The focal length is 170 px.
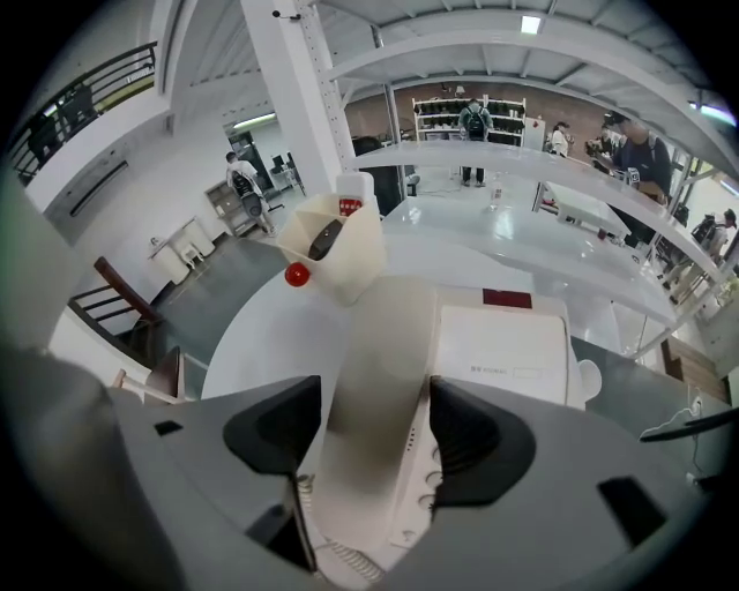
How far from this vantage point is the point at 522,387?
0.085 meters

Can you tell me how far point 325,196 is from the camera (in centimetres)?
23.4

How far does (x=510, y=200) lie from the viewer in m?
2.053

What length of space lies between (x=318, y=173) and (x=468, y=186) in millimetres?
3369

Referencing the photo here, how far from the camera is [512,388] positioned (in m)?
0.088

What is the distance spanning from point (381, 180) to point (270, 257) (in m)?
1.714

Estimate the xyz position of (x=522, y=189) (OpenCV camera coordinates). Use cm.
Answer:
(261.6, -183.0, 222.7)

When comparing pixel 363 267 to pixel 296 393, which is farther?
pixel 363 267

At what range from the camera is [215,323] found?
145.2 centimetres

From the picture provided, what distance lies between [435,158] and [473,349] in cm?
72.4

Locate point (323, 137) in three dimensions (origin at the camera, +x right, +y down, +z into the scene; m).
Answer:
(-0.222, -0.700, 0.611)

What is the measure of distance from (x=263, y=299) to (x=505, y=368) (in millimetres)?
330

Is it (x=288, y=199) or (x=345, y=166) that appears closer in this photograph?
(x=345, y=166)

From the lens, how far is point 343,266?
18.4 centimetres

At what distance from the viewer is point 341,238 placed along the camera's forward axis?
6.49 inches

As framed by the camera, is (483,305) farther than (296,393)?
Yes

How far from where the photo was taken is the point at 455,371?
10.3cm

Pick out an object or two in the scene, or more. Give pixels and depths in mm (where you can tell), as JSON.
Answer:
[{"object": "cream box", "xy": [335, 249], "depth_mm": 166}, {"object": "handset", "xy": [375, 346]}, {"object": "small red ball", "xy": [297, 275], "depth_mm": 198}, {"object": "coiled cord", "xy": [358, 563]}]
